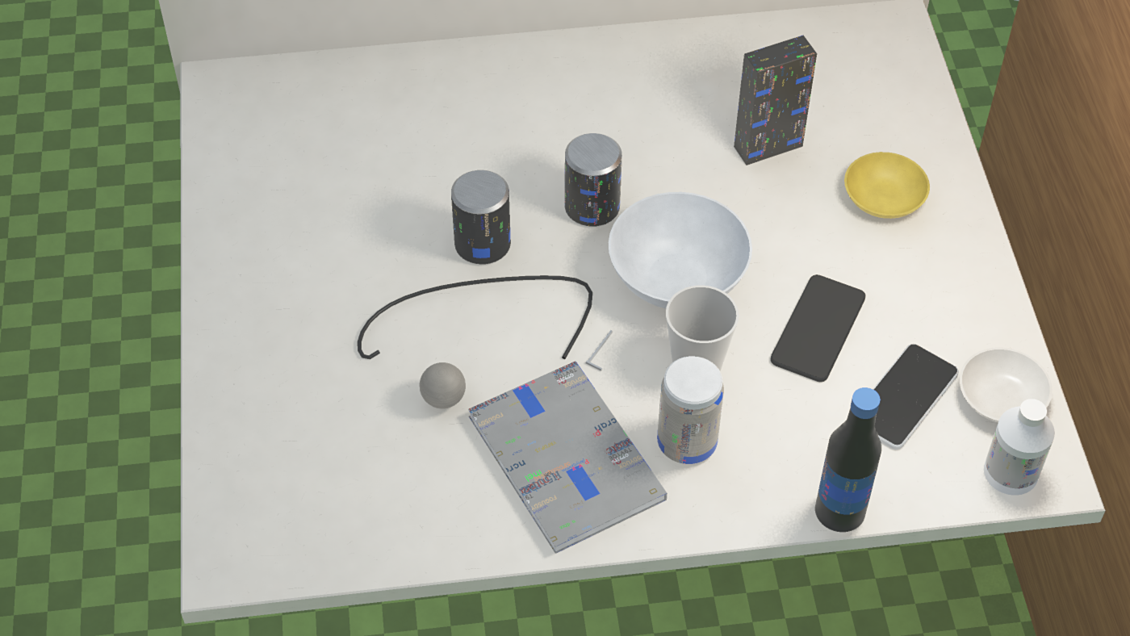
[INFO] the can @ (481,216) distance to camera (meters): 2.32
[INFO] more remote of point (152,523) and the phone @ (818,328): point (152,523)
[INFO] measured distance the can @ (481,216) to the phone @ (818,328) (meters): 0.45
[INFO] the bowl @ (886,185) depth from viewpoint (meters): 2.49
[INFO] range to point (476,328) (meters): 2.34
[INFO] nearest to cam (point (1035,470)|point (1019,537)): point (1035,470)
